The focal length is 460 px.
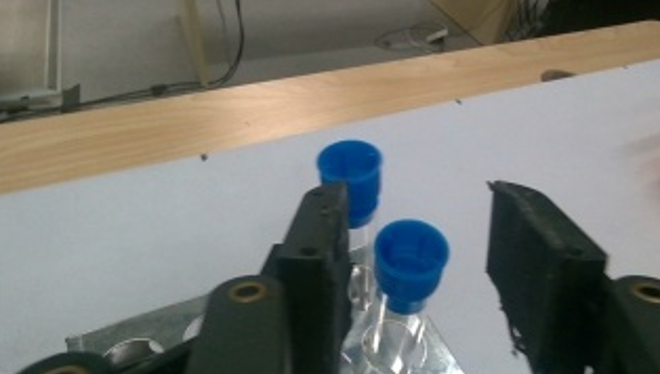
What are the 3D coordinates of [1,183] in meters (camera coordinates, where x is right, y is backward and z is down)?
(-0.208, -0.310, -0.001)

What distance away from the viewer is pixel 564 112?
0.36m

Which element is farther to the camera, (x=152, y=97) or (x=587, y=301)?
(x=152, y=97)

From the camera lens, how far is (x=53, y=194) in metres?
0.28

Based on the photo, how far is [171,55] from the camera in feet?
5.74

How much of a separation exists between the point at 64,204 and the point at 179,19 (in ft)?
6.16

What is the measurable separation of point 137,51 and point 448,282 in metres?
1.79

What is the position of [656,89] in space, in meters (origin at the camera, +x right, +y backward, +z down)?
(0.301, -0.396, -0.091)

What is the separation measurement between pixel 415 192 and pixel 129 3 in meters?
2.12

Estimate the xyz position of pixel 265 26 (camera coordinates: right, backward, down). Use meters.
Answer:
(-0.253, -1.921, -0.650)

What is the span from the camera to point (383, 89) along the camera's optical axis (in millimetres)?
409

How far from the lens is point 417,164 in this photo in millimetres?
307

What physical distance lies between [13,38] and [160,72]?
1.869 feet

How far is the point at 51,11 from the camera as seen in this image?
1.95 m

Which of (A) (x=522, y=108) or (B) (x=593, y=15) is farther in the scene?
(B) (x=593, y=15)

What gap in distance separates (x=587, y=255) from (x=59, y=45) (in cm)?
203.4

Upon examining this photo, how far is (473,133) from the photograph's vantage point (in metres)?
0.34

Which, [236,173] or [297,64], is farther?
[297,64]

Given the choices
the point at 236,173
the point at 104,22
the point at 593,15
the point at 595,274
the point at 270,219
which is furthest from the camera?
the point at 104,22

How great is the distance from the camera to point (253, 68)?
66.14 inches

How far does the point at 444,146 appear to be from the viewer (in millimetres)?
323

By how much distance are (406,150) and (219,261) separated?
0.486 ft

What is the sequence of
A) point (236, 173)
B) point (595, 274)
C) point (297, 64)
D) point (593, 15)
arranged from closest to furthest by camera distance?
point (595, 274)
point (236, 173)
point (593, 15)
point (297, 64)
